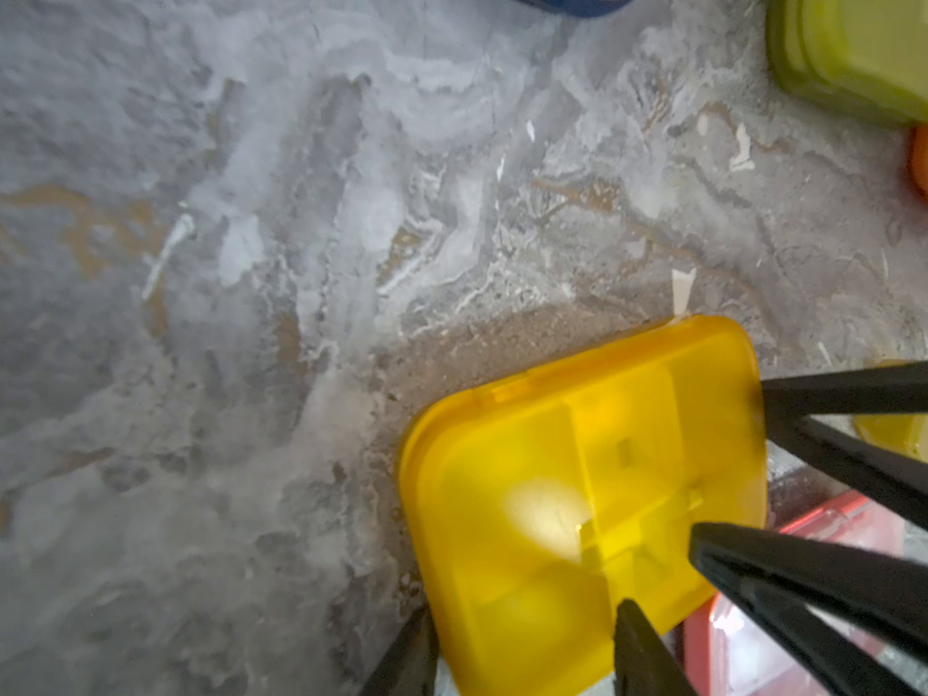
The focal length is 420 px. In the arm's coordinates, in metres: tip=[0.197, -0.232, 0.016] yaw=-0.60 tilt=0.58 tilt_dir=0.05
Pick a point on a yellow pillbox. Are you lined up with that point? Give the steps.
Yellow pillbox: at (557, 495)
Where the gripper would land: (523, 621)
Gap right in the picture ~ 0.003 m
Gap up in the picture ~ 0.030 m
Picture right, in the arm's axes = (cos(yaw), sin(yaw)) = (cos(-0.60), sin(-0.60)) = (0.825, -0.565)
Picture up, in the arm's axes = (-sin(yaw), cos(yaw)) = (0.565, 0.825)
Move = gap right * picture right + gap up * picture up = 0.003 * (0.825, -0.565) + 0.030 * (0.565, 0.825) = (0.019, 0.023) m
Target = tip + move = (0.197, -0.232) + (0.019, 0.023) = (0.216, -0.209) m
Distance to move = sqrt(0.019**2 + 0.023**2) = 0.030 m
Lined up (within 0.02 m)? 0.030 >= 0.02, so no
